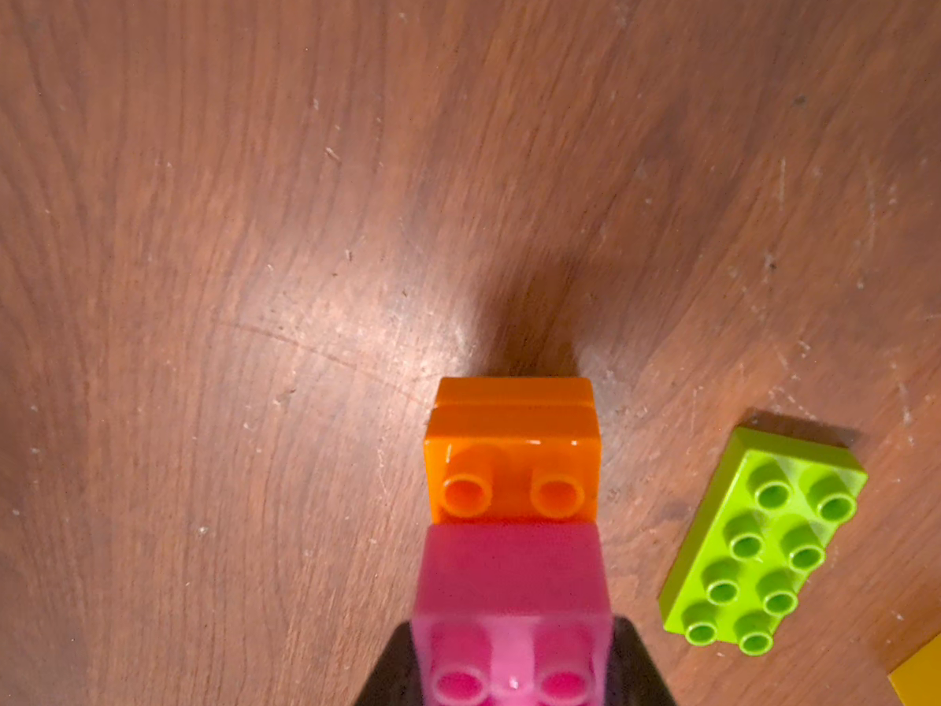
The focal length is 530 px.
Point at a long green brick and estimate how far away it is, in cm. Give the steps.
Position in the image: (784, 487)
Edge pixels: (697, 514), (816, 568)
Size in the image = √((816 - 697)² + (568 - 514)²) = 131 px
Physical size ≈ 3.2 cm
Depth = focal length · physical size / size in the image = 530 · 3.2 / 131 = 12.9 cm
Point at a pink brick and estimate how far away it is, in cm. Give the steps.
Position in the image: (511, 625)
Edge pixels: (416, 645), (608, 643)
Size in the image = √((608 - 416)² + (645 - 643)²) = 192 px
Physical size ≈ 3.0 cm
Depth = focal length · physical size / size in the image = 530 · 3.0 / 192 = 8.3 cm
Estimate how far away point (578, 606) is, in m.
0.084
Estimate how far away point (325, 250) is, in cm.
12.2
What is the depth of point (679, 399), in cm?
13.4
